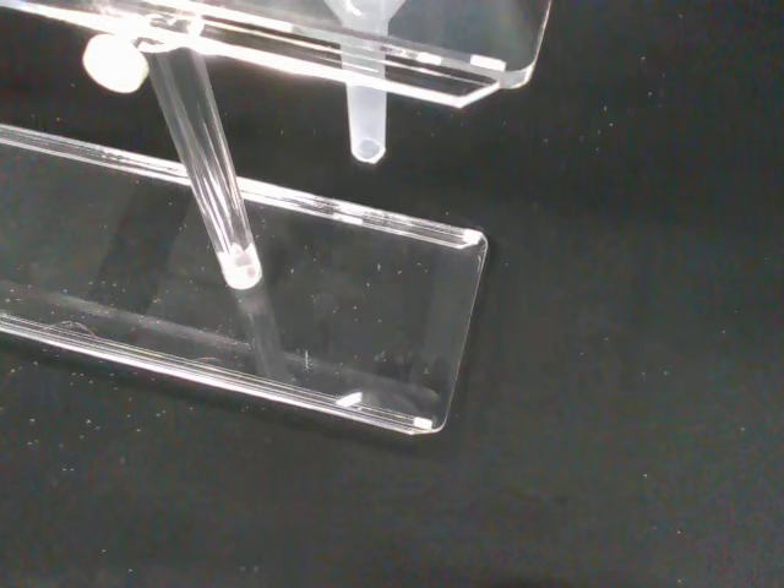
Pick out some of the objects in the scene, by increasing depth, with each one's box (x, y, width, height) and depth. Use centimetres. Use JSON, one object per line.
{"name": "white round cap", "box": [82, 34, 67, 59], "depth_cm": 17.9}
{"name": "translucent plastic funnel", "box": [325, 0, 80, 164], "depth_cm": 20.2}
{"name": "clear acrylic rack", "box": [0, 0, 550, 434], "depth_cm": 32.8}

